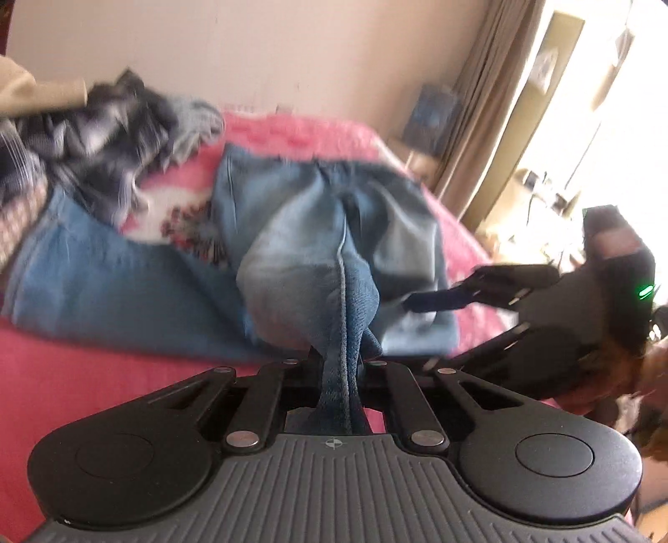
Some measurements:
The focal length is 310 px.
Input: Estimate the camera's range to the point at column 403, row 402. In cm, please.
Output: Its depth is about 7.7cm.
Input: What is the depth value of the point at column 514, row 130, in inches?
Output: It's roughly 60.0in from the lens.
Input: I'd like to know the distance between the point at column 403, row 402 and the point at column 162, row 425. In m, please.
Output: Roughly 0.061m.
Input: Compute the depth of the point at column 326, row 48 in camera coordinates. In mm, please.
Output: It's 1299mm away.
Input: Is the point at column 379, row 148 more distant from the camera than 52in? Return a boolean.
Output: false
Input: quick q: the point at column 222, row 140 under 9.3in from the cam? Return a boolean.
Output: false
